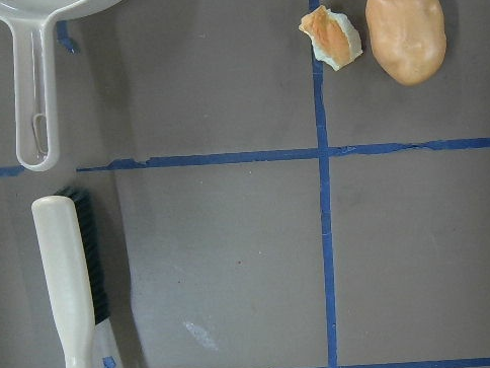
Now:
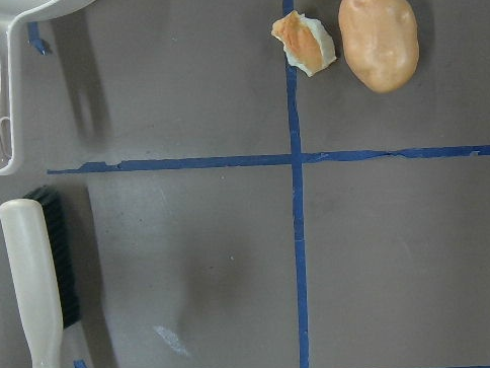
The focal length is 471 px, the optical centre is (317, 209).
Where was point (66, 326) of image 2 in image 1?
[96, 323]
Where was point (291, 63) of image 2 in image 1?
[317, 57]
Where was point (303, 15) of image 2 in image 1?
[329, 10]
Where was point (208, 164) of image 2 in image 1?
[235, 160]
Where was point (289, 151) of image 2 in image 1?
[315, 145]
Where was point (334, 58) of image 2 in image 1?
[360, 52]
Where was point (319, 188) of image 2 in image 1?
[346, 181]
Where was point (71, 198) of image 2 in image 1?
[100, 195]
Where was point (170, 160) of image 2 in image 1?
[198, 156]
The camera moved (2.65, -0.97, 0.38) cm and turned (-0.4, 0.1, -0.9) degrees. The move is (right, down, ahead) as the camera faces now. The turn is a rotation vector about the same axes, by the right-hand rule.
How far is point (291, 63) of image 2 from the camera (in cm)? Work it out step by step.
Same point in image 1: (317, 57)
Lens distortion: small
With the camera's turn undone = (317, 57) rotated by (0.4, -0.1, 0.9) degrees = (319, 53)
Disparity in x = 319 − 291 = 28 px
Pixels from centre = 319 − 317 = 2 px
Depth = (focal length × move right − pixels from centre × move ahead) ÷ disparity = (471 × 2.65 − 2 × 0.38) ÷ 28 = (1248.15 − 0.76) ÷ 28 = 1247.39 ÷ 28 = 44.5 cm
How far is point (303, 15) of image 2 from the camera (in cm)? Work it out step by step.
Same point in image 1: (329, 10)
Lens distortion: small
With the camera's turn undone = (329, 10) rotated by (0.4, -0.1, 0.9) degrees = (331, 6)
Disparity in x = 331 − 303 = 28 px
Pixels from centre = 331 − 317 = 14 px
Depth = (focal length × move right − pixels from centre × move ahead) ÷ disparity = (471 × 2.65 − 14 × 0.38) ÷ 28 = (1248.15 − 5.32) ÷ 28 = 1242.83 ÷ 28 = 44.4 cm
